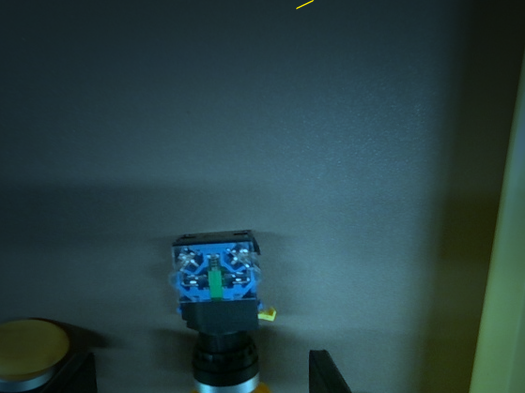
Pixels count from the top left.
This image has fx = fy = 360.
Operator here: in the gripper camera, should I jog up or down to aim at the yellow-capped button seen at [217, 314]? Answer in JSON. {"result": "up"}
